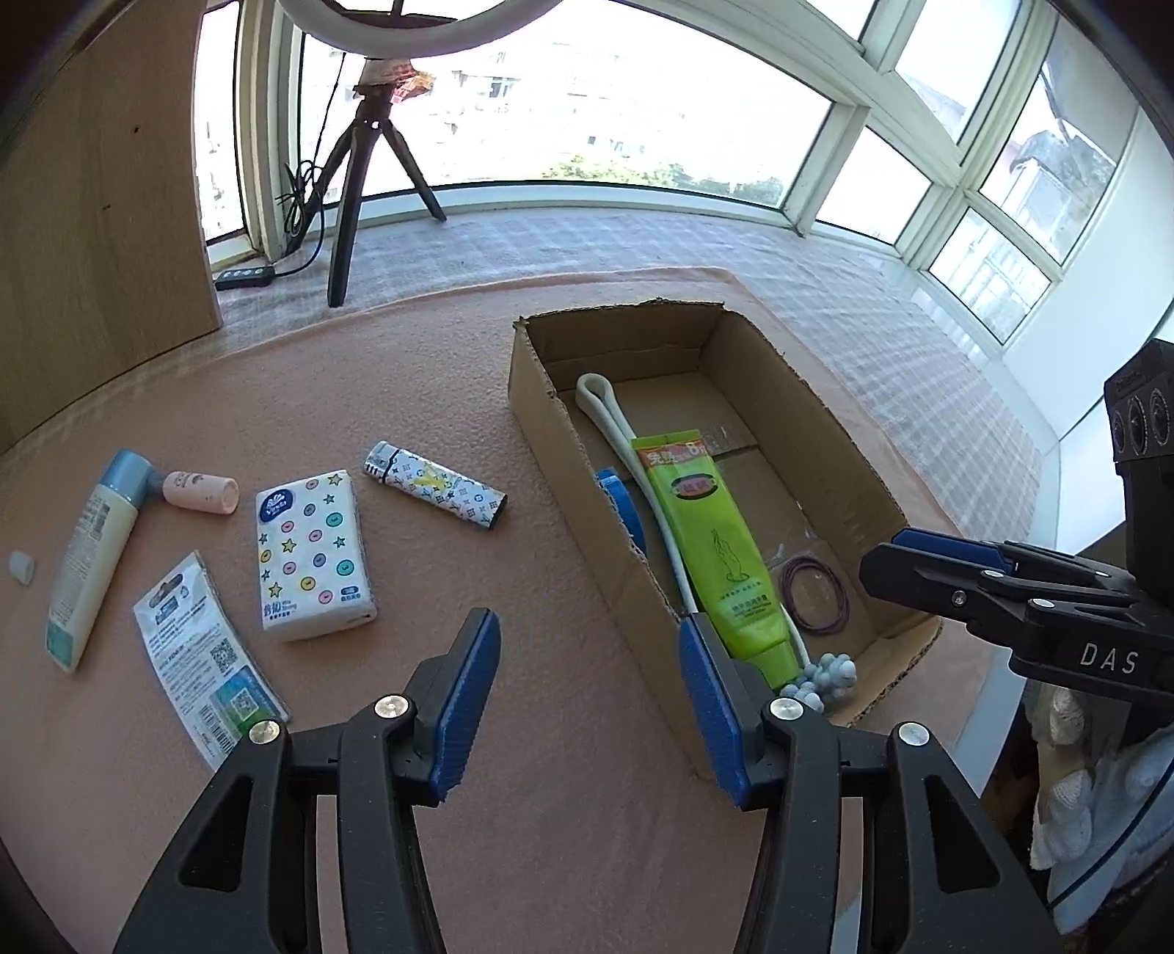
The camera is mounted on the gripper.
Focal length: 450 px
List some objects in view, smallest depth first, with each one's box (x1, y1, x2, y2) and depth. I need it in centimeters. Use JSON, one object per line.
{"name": "small white cube", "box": [255, 470, 377, 641], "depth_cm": 17.0}
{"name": "blue round object", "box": [597, 468, 646, 554], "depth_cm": 20.6}
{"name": "green tube", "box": [632, 430, 801, 689], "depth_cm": 22.3}
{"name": "patterned lighter", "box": [363, 441, 507, 528], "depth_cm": 23.2}
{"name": "cardboard box", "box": [509, 300, 957, 776], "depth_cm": 28.3}
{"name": "white cable", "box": [575, 374, 698, 614], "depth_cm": 28.9}

